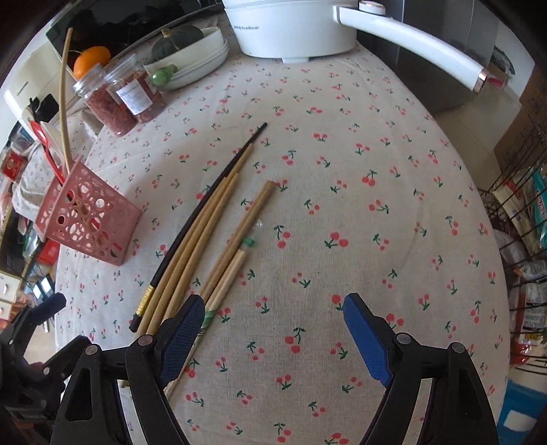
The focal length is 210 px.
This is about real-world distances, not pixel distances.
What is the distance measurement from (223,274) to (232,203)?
0.061m

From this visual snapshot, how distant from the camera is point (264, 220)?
167mm

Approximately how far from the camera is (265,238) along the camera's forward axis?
0.161 meters

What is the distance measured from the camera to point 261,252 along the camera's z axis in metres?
0.158

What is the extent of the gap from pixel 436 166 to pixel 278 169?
6.30 inches

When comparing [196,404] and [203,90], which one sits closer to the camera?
[196,404]

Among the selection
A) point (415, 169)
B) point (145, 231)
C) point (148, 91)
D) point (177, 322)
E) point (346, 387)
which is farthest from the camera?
point (148, 91)

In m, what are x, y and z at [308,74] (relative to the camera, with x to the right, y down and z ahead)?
(0.047, -0.237, 0.229)

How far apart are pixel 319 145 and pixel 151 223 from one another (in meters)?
0.183

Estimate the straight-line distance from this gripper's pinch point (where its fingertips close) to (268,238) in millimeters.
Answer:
50

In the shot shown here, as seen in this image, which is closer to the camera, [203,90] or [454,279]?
[454,279]

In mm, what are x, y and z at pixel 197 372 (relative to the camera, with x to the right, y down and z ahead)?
(-61, 103, 134)

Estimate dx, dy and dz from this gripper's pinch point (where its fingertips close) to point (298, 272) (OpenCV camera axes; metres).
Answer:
(0.015, -0.014, 0.019)

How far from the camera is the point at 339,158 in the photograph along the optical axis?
17.4 centimetres

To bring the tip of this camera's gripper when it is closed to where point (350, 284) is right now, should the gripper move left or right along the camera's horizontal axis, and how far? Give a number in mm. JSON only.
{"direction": "right", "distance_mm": 51}

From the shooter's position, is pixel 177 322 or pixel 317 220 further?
pixel 317 220

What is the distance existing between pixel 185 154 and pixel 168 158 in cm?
2.5

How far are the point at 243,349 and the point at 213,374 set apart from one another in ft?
0.111

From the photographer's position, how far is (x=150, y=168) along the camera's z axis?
0.215 m

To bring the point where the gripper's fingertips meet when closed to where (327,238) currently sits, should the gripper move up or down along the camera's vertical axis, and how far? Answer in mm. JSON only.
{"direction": "up", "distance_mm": 38}

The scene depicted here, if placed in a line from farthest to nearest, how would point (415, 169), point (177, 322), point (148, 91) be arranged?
point (148, 91)
point (415, 169)
point (177, 322)

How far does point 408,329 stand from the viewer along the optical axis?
4.66 inches

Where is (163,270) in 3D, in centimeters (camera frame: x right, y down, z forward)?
(-9.6, 2.5, 16.3)

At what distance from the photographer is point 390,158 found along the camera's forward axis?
0.166 m

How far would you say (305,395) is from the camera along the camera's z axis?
117mm

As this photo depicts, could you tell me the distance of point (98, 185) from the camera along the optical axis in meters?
0.133

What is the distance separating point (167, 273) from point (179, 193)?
3.20 inches
